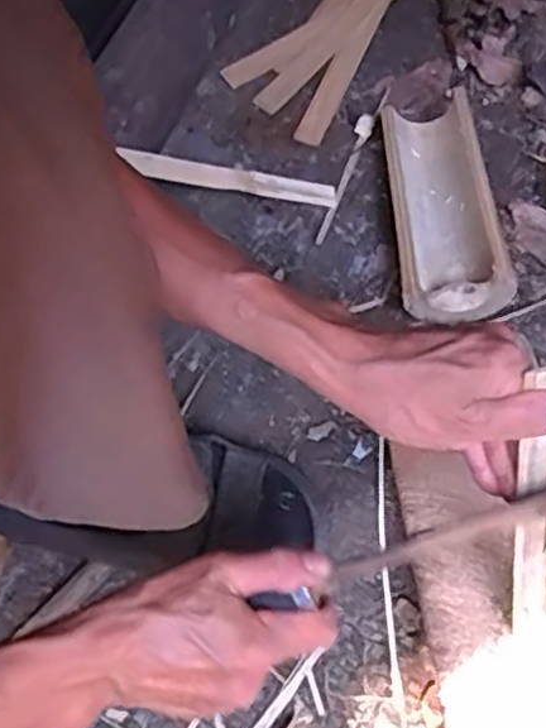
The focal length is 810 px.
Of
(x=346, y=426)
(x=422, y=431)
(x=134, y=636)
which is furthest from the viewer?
(x=346, y=426)

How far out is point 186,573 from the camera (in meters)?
0.443

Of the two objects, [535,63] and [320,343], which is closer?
[320,343]

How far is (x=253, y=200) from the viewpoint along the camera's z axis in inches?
29.27

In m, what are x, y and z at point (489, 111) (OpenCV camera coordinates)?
(0.221, -0.257, 0.793)

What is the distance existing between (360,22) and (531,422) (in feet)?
2.003

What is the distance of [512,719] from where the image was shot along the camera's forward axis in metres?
0.505

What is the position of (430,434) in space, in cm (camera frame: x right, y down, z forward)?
(7.5, 3.3, 38.6)

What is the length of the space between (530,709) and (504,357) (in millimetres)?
253

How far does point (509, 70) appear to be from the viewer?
802 mm

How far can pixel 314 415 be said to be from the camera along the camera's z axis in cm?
65.9

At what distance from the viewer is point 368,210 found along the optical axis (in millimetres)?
733

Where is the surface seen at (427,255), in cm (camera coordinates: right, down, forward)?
(13.3, -9.3, 68.1)

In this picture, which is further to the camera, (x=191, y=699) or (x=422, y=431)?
(x=191, y=699)

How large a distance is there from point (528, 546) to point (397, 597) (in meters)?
0.149

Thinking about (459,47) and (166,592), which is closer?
(166,592)

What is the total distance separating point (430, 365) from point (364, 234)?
361 mm

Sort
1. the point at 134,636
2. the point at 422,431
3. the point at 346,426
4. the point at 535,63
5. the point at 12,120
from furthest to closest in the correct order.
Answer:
the point at 535,63, the point at 346,426, the point at 134,636, the point at 422,431, the point at 12,120

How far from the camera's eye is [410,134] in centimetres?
76.5

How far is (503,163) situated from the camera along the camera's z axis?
2.469 ft

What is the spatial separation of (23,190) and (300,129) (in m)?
0.615

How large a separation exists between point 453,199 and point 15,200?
1.845 ft

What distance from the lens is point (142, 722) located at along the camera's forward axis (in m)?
0.592
